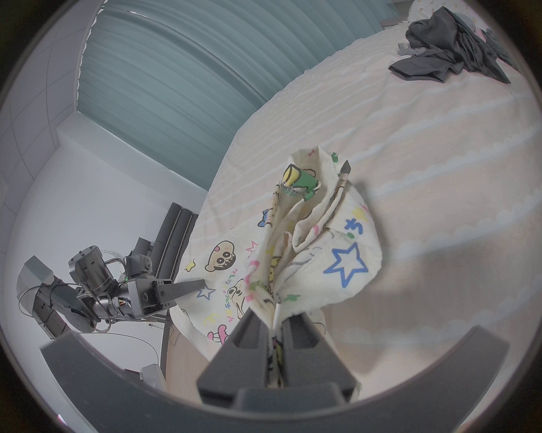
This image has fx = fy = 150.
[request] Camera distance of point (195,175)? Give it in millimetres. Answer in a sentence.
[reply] Along the camera's viewing axis, point (195,175) is 2030 millimetres out.
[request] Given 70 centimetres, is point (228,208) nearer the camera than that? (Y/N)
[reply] Y
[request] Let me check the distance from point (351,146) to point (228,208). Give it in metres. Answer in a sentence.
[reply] Measured in 3D, the distance from point (351,146) to point (228,208) is 0.378 metres.
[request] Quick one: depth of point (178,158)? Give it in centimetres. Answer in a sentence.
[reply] The z-distance from the camera to point (178,158) is 174.2 centimetres.
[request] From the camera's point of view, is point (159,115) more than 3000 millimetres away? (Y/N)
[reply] N
